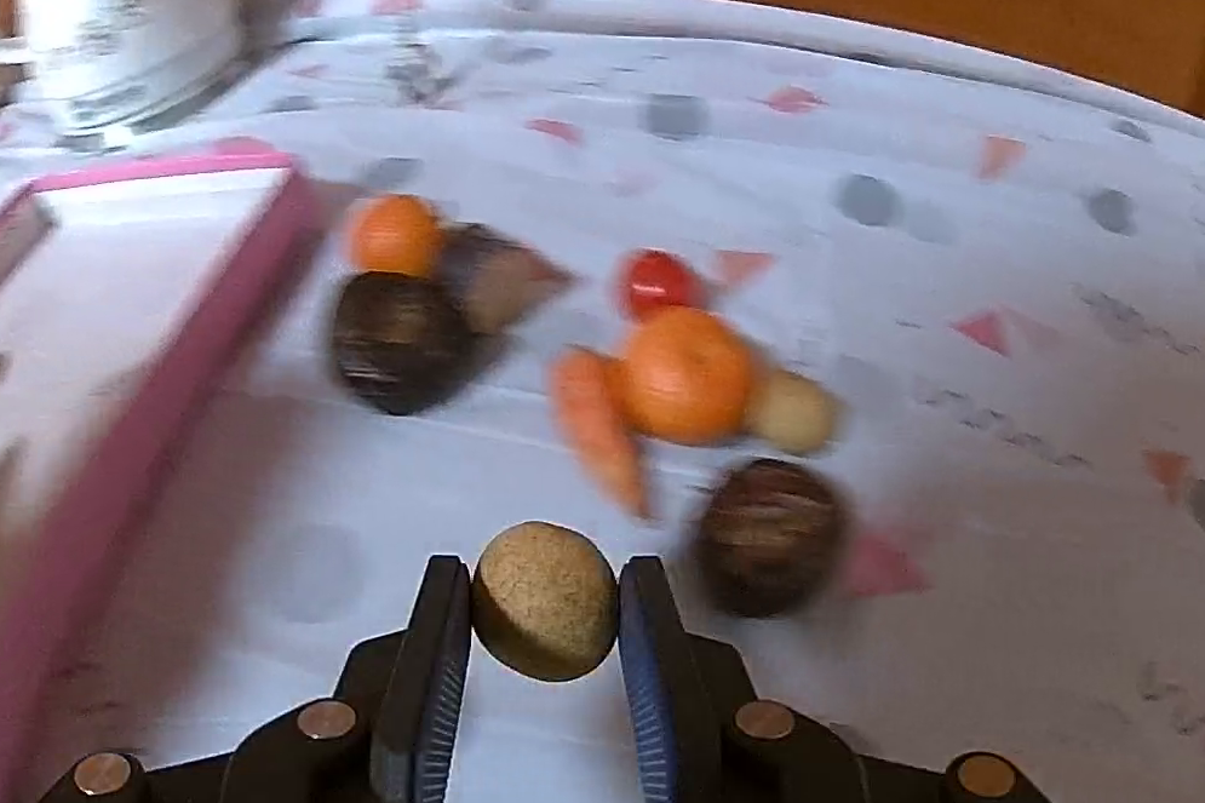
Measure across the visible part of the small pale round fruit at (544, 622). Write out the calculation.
Physical size: about 2.5 cm
Edges: (544, 523), (544, 680)
Size in pixels = 680 - 523 = 157 px
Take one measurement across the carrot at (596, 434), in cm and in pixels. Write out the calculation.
Physical size: about 4.8 cm
Edges: (571, 348), (615, 500)
Size in pixels = sqrt((615 - 571)^2 + (500 - 348)^2) = 158 px
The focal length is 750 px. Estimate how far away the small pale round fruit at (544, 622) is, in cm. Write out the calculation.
Distance = focal length * physical size / size in pixels = 750 * 2.5 / 157 = 11.9 cm
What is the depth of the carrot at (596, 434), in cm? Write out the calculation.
Distance = focal length * physical size / size in pixels = 750 * 4.8 / 158 = 22.8 cm
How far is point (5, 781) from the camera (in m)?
0.14
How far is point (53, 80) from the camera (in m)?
0.38
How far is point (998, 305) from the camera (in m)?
0.26
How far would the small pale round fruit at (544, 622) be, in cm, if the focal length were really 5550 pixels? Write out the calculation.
Distance = focal length * physical size / size in pixels = 5550 * 2.5 / 157 = 88.4 cm
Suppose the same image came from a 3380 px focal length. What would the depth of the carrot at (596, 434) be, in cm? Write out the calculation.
Distance = focal length * physical size / size in pixels = 3380 * 4.8 / 158 = 102.7 cm
